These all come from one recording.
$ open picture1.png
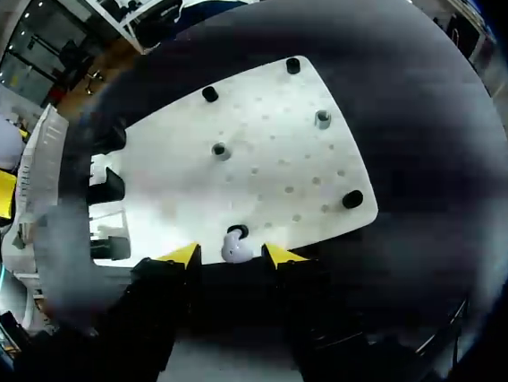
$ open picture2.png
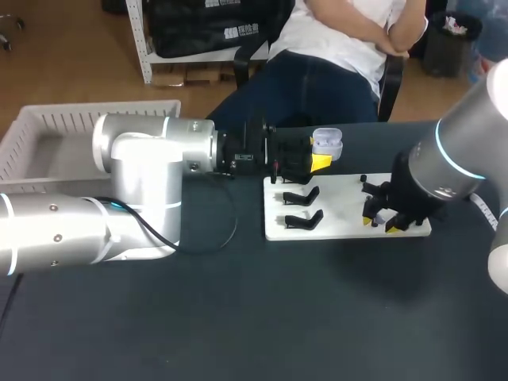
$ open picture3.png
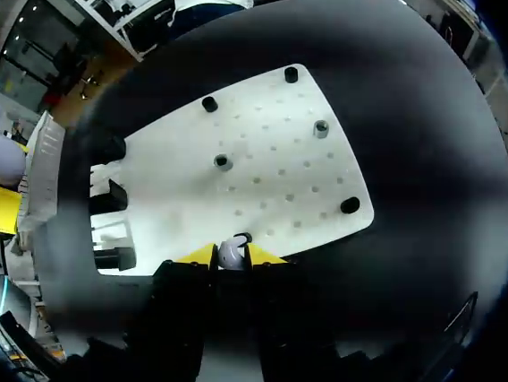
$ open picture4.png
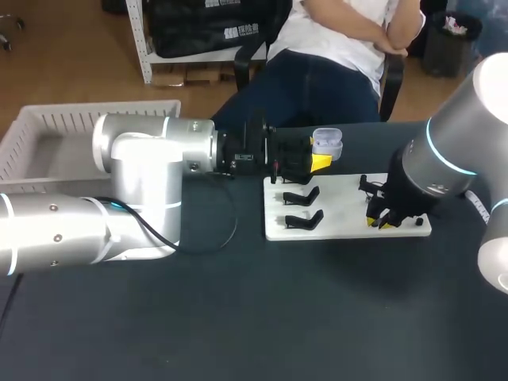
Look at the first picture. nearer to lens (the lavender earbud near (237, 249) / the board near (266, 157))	the lavender earbud
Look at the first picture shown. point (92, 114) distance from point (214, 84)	0.27 m
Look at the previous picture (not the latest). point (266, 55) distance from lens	0.17 m
